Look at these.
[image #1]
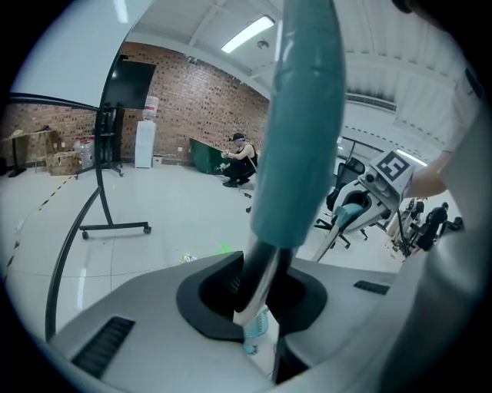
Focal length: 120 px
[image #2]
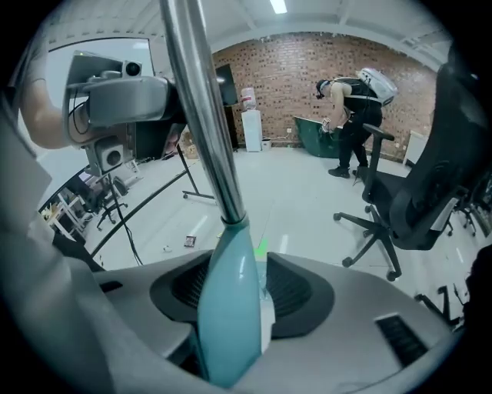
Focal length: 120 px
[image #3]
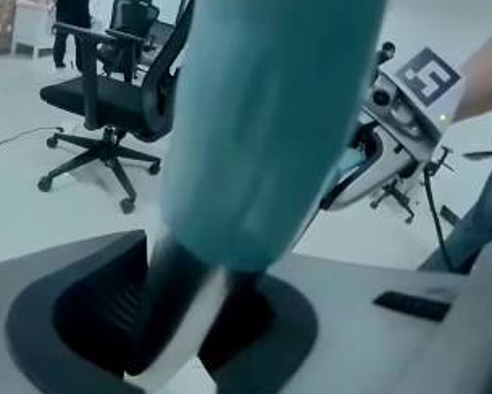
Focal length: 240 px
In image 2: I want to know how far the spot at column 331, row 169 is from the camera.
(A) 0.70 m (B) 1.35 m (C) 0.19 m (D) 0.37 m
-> B
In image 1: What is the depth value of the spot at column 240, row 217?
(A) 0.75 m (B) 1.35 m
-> B
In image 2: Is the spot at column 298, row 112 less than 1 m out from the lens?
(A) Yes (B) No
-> B
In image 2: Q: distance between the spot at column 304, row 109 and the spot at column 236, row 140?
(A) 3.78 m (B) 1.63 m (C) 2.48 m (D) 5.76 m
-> B
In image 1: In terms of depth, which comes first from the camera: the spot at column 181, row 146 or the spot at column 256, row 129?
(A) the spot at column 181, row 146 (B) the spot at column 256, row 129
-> A
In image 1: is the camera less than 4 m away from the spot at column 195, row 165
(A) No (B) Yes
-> B
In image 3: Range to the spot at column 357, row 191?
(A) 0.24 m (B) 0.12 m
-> A
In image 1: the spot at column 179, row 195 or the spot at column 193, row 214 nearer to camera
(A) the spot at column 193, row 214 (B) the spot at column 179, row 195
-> A
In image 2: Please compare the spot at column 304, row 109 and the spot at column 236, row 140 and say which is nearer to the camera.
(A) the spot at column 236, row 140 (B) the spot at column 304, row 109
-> B
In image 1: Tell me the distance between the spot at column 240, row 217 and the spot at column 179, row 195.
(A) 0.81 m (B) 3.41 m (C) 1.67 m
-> A
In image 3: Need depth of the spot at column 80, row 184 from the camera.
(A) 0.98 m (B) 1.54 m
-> A
